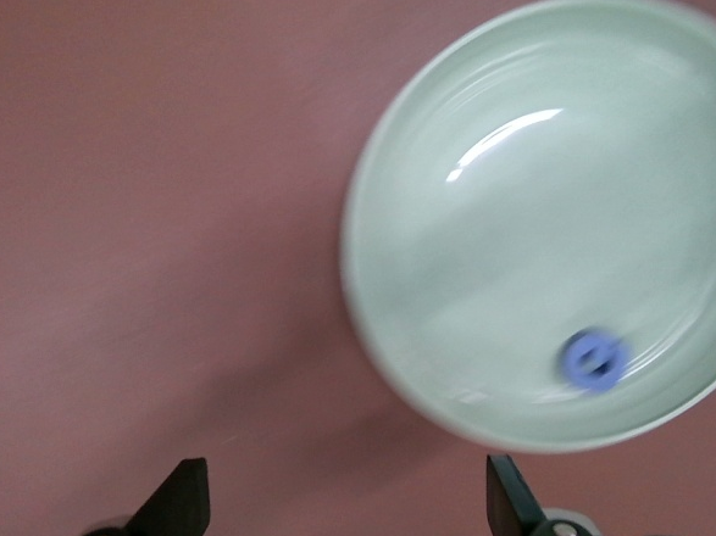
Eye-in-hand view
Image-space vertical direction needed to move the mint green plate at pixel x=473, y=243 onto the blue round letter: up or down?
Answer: down
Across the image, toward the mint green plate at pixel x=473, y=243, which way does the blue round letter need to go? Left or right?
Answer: left
